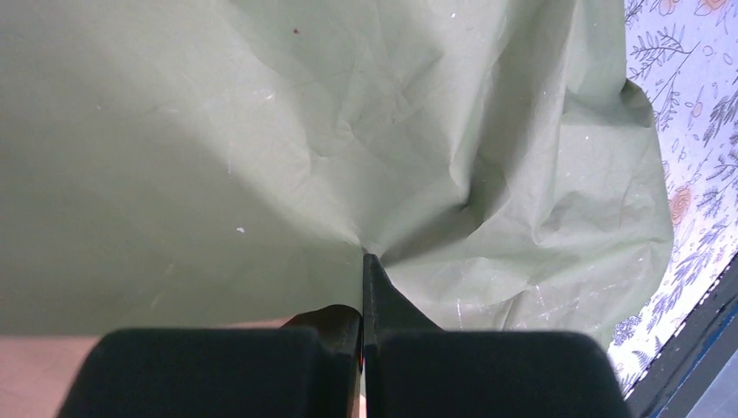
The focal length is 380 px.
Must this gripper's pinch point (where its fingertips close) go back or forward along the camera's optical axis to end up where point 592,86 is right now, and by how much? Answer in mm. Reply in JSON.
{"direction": "forward", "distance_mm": 28}

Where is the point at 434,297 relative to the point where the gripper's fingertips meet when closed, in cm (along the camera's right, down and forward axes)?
(3.1, 2.0, 2.2)

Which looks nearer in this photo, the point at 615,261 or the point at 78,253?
the point at 78,253

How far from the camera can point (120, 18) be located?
3.95 inches

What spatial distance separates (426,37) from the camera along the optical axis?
0.453 feet

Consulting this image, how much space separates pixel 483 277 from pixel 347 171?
82 mm

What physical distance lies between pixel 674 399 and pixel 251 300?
15.84 inches

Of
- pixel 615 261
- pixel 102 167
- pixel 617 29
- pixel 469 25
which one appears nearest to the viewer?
pixel 102 167

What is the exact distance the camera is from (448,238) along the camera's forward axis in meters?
0.163

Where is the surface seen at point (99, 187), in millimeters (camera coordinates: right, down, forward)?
(-79, -7, 108)

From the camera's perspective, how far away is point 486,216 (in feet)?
0.524

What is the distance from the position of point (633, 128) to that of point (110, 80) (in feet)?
0.699

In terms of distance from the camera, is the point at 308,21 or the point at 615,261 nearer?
the point at 308,21

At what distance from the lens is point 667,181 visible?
24.0cm

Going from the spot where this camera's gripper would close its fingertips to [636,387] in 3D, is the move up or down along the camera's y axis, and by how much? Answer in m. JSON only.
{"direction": "down", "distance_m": 0.124}

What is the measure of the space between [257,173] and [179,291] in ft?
0.157

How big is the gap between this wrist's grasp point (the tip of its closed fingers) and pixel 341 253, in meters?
0.010

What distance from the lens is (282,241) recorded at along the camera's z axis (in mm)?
139

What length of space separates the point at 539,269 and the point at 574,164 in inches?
2.07

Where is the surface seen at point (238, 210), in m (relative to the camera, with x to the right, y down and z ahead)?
(-0.045, -0.001, 0.128)

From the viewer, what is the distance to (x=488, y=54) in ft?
0.494

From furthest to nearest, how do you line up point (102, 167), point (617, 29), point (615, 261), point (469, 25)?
point (615, 261), point (617, 29), point (469, 25), point (102, 167)

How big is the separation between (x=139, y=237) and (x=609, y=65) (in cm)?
21.5

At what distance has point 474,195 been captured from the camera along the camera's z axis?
164mm

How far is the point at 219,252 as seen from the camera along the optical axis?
129 mm

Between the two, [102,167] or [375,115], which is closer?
[102,167]

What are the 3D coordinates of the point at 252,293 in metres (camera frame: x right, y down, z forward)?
(-0.044, 0.030, 0.140)
